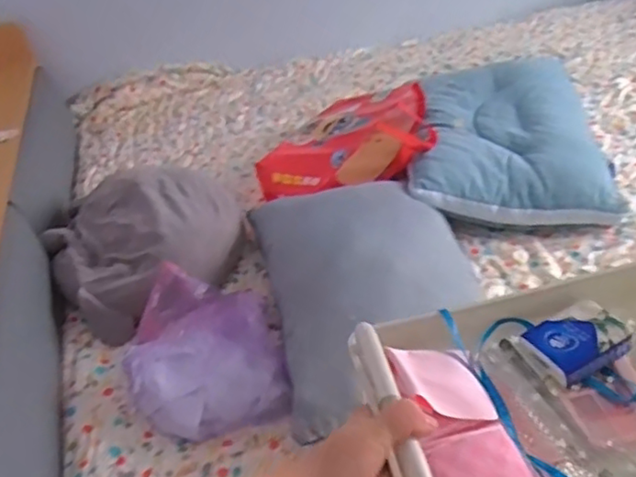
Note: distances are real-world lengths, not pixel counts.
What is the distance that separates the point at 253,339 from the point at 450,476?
0.627 metres

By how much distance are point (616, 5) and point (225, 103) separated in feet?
4.554

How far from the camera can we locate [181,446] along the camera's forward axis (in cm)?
99.0

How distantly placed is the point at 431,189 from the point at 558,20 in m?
1.186

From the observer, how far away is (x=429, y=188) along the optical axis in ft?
4.277

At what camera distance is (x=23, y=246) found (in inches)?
47.88

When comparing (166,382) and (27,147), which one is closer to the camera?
(166,382)

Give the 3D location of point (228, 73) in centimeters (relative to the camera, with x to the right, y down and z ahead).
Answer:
(-29.3, -53.6, 208.0)

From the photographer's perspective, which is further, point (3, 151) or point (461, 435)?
point (3, 151)

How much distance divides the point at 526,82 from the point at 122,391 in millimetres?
1267

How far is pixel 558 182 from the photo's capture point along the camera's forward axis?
1299 millimetres

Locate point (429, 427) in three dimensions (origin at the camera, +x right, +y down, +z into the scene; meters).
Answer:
(0.073, 0.124, 0.419)

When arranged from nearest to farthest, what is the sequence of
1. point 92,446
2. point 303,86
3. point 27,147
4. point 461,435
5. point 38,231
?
1. point 461,435
2. point 92,446
3. point 38,231
4. point 27,147
5. point 303,86

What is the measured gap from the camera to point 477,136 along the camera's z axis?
1485 mm

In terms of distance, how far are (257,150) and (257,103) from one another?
0.688ft

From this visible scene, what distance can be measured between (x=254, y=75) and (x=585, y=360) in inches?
67.06

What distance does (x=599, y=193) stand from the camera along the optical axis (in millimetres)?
1298

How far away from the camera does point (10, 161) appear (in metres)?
1.422

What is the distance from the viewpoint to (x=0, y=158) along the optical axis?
1.410 meters

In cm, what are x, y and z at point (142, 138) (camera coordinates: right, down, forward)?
(-49.5, -28.4, 180.6)

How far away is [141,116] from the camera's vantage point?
192.1 centimetres

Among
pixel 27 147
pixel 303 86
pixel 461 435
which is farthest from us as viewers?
pixel 303 86

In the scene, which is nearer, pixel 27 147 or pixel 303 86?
pixel 27 147
